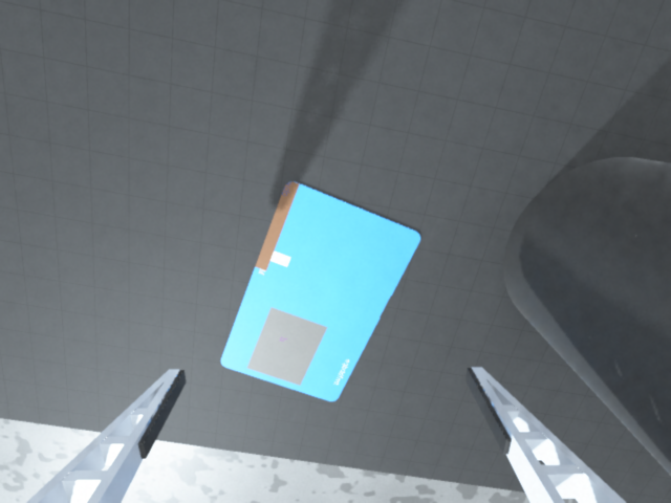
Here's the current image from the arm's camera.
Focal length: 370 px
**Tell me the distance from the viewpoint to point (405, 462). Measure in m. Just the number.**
0.182

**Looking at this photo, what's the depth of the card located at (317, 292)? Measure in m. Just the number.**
0.149

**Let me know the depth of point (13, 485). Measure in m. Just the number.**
0.191

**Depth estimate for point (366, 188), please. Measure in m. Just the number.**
0.135

